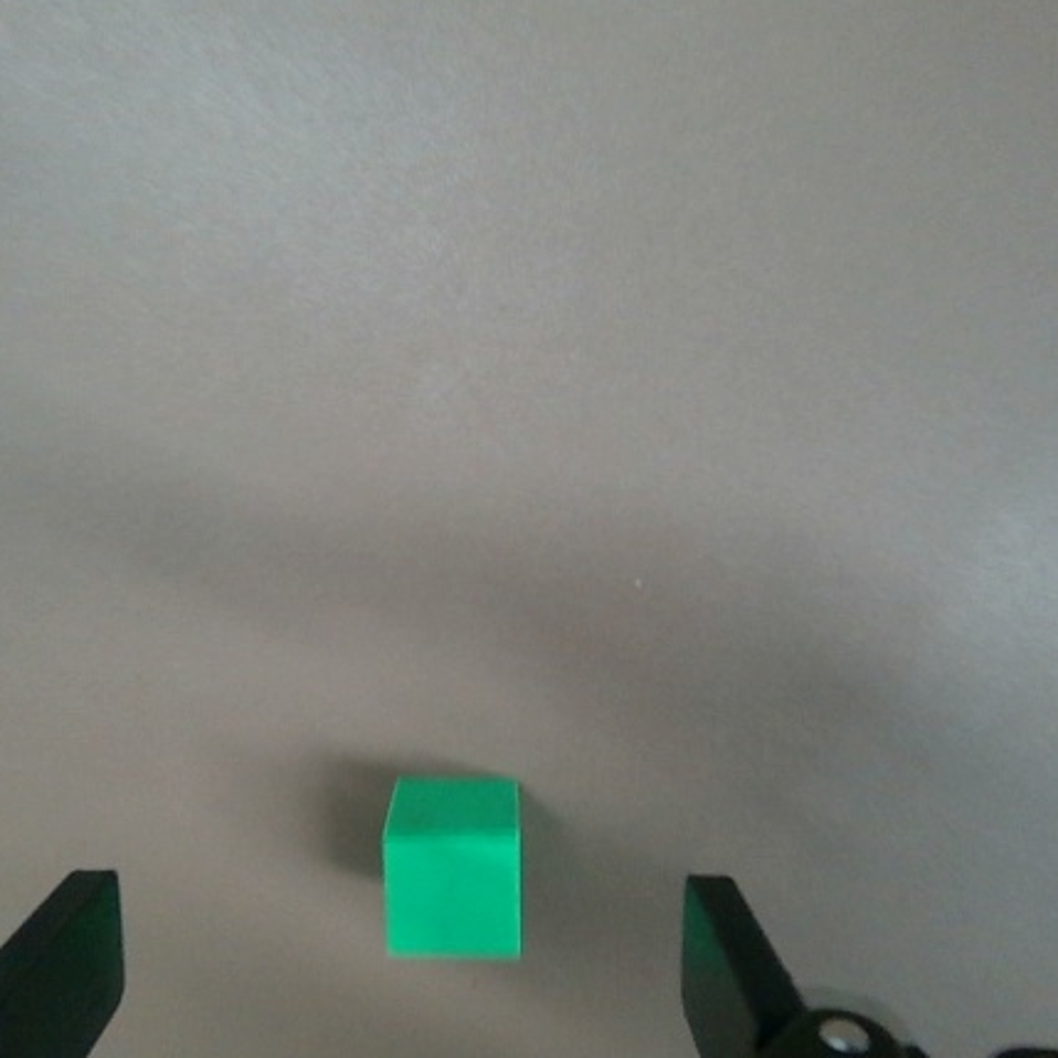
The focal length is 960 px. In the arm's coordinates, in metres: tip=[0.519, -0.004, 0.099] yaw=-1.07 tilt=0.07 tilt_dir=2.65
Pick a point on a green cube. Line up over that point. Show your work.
Green cube: pixel (452, 829)
Where the gripper would land: (438, 791)
Offset right in the picture ≈ 0.004 m
Offset up in the picture ≈ -0.005 m
Picture right, in the arm's axes = (cos(yaw), sin(yaw)) = (cos(-1.07), sin(-1.07)) = (0.480, -0.877)
Picture up, in the arm's axes = (-sin(yaw), cos(yaw)) = (0.877, 0.480)
Move = offset right · picture right + offset up · picture up = 0.004 · (0.480, -0.877) + (-0.005) · (0.877, 0.480) = (-0.002, -0.006) m
Target = tip + move = (0.519, -0.004) + (-0.002, -0.006) = (0.517, -0.010) m
Length of the move = √((-0.002)² + (-0.006)²) = 0.006 m
Lined up before the move (within 0.02 m)? 0.006 < 0.02, so yes
